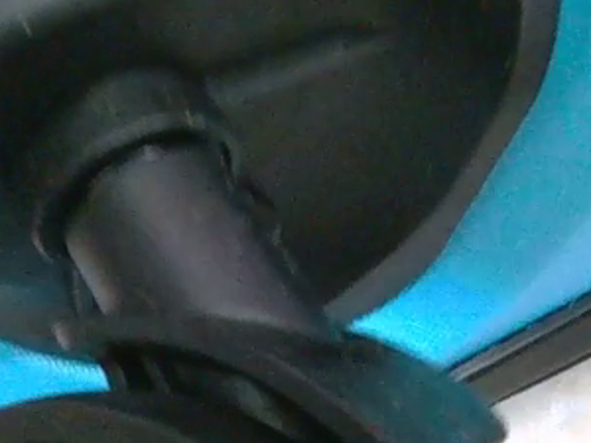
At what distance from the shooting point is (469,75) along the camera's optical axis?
0.304ft

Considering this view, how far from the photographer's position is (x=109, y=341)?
0.067m

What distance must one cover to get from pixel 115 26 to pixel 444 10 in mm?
36

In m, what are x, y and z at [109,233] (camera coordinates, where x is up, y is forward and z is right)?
(-0.001, 0.070, -0.017)

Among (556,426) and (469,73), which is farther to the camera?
(556,426)

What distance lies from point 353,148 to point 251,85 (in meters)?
0.019

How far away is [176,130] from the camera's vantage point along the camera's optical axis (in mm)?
72

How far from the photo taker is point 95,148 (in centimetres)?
6.9

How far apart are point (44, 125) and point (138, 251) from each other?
1.4 cm

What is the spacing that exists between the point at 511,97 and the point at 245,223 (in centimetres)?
4.4

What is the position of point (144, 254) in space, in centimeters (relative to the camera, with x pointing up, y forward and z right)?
(-0.3, 6.9, -1.4)

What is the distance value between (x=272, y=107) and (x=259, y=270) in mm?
20

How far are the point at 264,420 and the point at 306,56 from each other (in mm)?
37

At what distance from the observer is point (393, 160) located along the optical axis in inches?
3.83

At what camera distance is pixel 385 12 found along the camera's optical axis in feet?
0.268

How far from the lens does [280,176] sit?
9.1cm

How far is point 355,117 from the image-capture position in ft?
0.291

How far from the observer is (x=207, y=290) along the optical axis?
6.8 cm

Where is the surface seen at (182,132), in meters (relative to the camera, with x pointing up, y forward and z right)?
(0.008, 0.072, -0.011)
